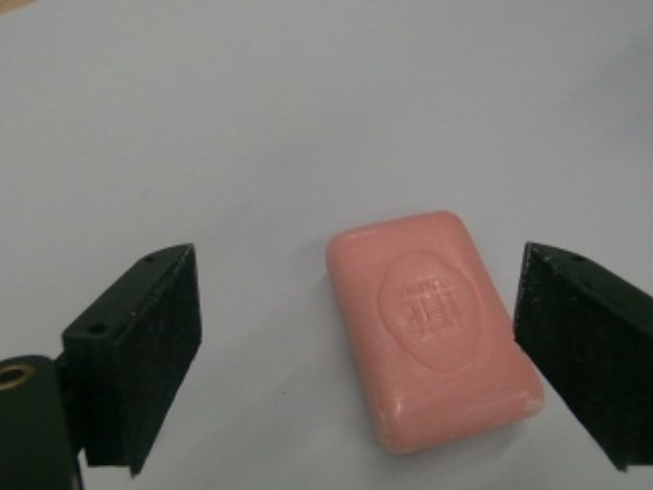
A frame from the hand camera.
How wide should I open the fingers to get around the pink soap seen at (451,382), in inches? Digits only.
2.0
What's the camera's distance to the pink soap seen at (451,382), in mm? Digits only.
133
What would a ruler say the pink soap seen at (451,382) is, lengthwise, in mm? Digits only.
74
